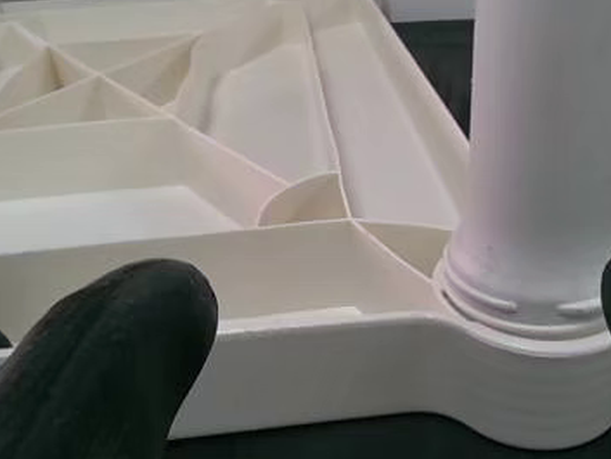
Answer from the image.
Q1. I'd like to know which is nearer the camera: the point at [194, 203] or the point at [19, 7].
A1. the point at [194, 203]

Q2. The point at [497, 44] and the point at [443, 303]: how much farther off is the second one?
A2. about 2.6 centimeters

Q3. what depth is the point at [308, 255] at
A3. about 17.7 centimeters

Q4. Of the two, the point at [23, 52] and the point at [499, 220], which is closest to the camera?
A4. the point at [499, 220]

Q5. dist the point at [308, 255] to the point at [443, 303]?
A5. about 4.0 centimeters

